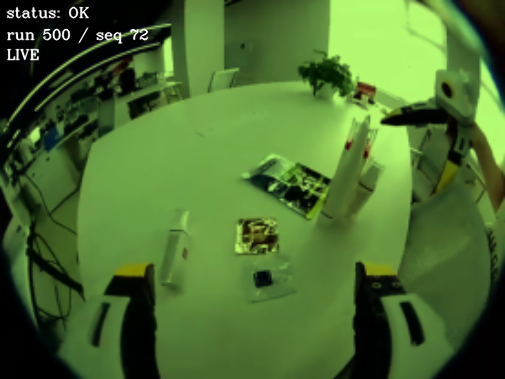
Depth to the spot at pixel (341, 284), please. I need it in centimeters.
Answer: 18.2
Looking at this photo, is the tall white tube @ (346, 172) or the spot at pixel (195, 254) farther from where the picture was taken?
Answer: spot at pixel (195, 254)
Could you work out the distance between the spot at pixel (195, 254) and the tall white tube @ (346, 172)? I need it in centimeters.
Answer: 22.7
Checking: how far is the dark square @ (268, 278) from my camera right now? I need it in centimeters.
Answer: 19.5
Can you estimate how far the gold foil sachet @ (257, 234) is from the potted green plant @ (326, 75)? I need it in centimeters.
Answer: 97.8
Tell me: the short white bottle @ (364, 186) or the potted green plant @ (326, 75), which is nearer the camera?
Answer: short white bottle
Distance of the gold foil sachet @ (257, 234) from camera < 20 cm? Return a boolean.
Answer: false
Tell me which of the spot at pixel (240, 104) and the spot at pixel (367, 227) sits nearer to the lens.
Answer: spot at pixel (367, 227)
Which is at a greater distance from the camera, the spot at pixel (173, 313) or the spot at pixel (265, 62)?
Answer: spot at pixel (265, 62)
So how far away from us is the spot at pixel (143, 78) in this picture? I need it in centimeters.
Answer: 221.1
